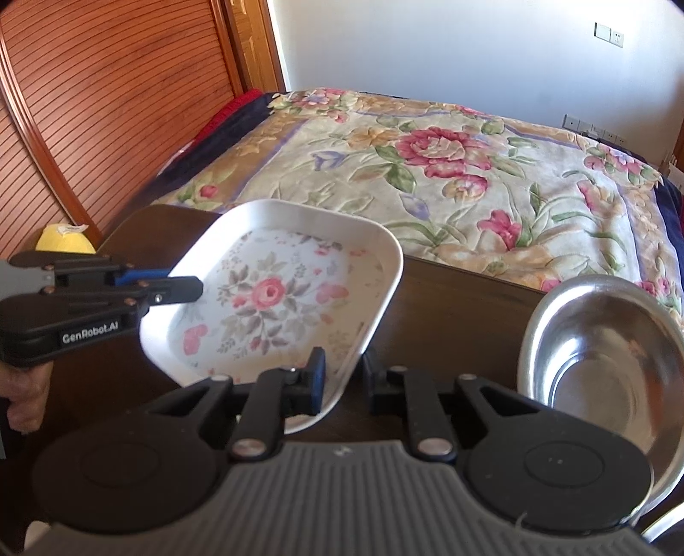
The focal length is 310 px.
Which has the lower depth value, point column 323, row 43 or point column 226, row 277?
point column 226, row 277
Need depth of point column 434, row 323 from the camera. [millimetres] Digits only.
173
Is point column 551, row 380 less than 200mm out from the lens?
Yes.
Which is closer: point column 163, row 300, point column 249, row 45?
point column 163, row 300
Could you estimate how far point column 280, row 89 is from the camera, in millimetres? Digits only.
1715
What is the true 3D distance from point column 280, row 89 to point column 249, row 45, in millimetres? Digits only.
387
